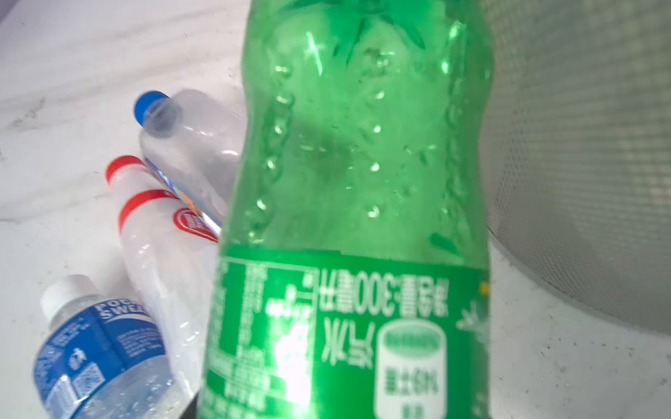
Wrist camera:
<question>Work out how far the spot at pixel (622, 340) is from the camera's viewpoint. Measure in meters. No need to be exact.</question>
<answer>0.19 m</answer>
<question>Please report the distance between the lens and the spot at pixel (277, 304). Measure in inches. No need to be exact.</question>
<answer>2 in</answer>
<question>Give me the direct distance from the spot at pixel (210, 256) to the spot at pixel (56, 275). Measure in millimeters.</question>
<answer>175 mm</answer>
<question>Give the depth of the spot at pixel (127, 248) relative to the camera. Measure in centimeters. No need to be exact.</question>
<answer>23 cm</answer>
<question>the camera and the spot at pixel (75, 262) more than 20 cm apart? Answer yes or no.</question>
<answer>yes</answer>
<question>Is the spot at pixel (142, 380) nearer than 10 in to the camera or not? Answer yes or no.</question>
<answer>yes</answer>
